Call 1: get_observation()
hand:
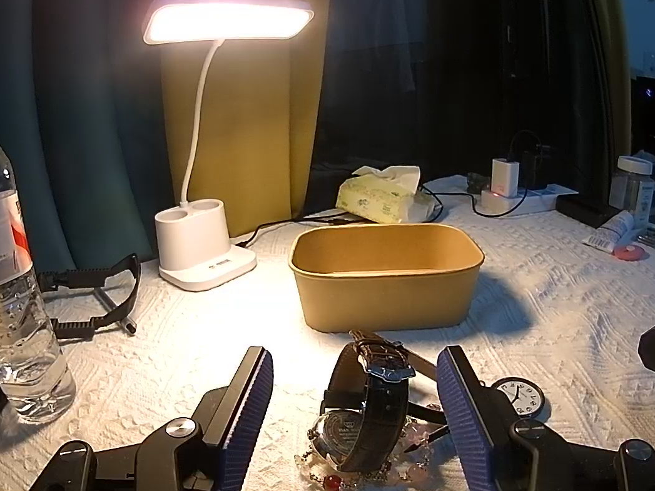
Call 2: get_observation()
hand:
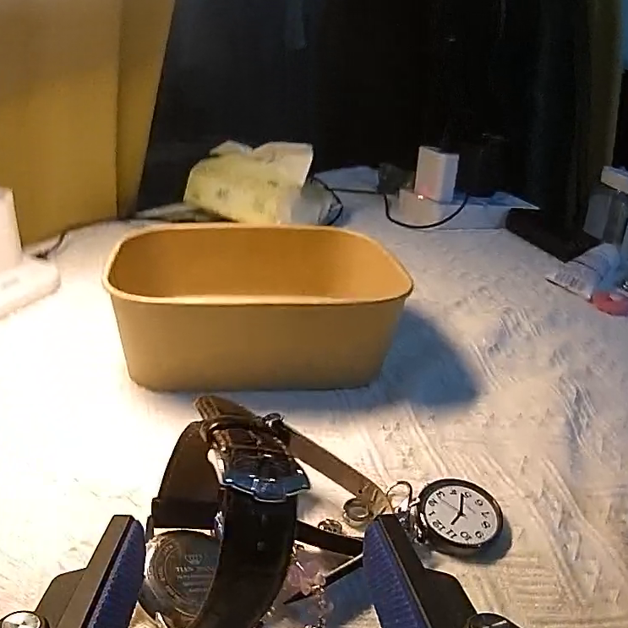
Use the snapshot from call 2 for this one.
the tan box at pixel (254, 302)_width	0.144 m
